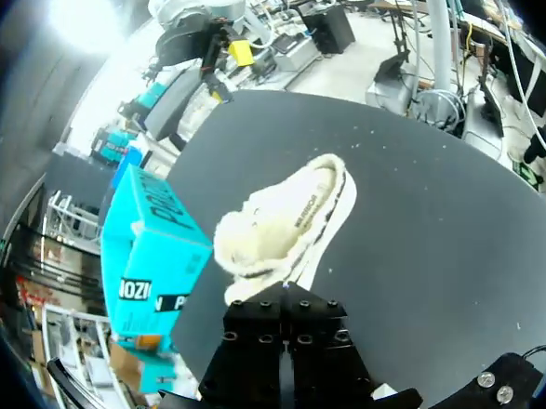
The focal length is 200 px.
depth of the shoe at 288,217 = 0.260 meters
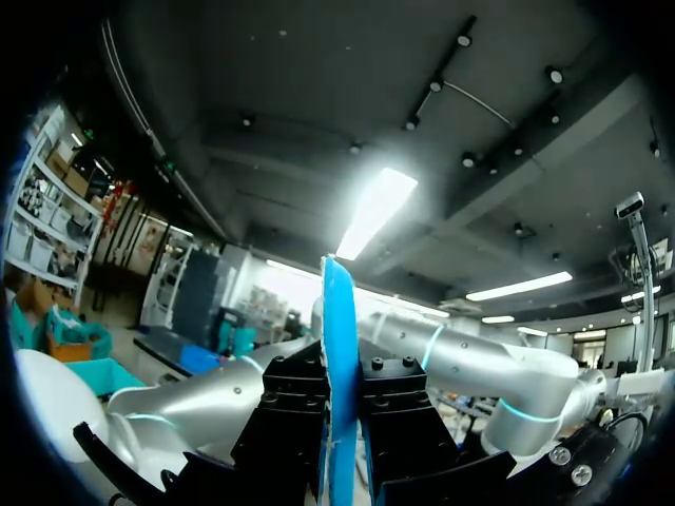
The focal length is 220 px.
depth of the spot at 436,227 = 2.639 meters
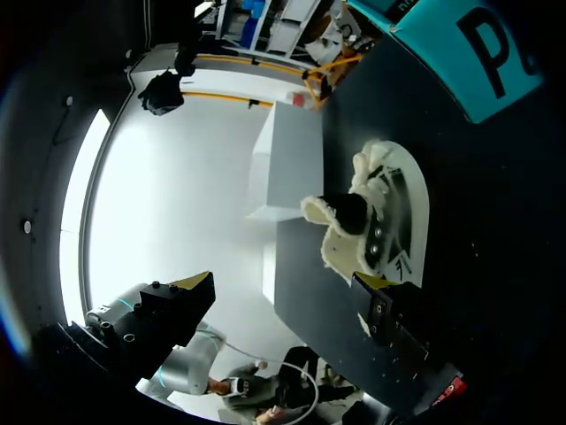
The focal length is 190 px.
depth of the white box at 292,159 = 0.436 meters
